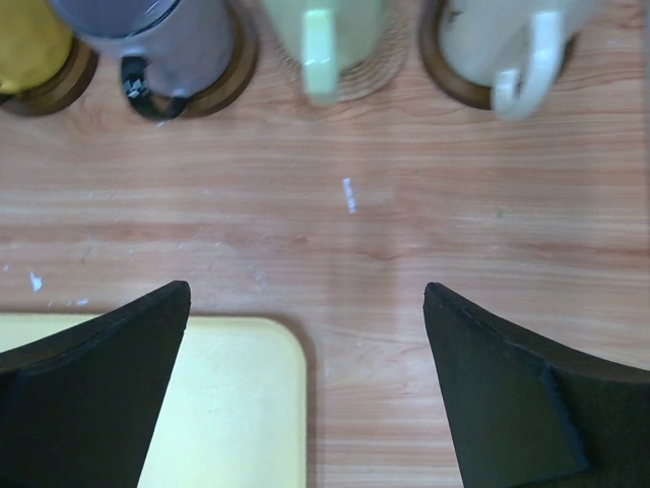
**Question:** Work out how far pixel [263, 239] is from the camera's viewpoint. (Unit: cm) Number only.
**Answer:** 29.3

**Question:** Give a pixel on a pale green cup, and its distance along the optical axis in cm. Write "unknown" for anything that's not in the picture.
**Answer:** [319, 31], 19.2cm

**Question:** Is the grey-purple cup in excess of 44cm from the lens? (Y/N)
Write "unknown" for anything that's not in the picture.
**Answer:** N

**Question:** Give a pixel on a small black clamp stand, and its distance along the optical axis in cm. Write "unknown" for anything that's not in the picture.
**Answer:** unknown

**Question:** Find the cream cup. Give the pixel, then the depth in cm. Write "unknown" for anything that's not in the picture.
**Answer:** [508, 42], 22.5cm

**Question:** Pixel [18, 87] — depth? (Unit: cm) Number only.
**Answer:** 29.4

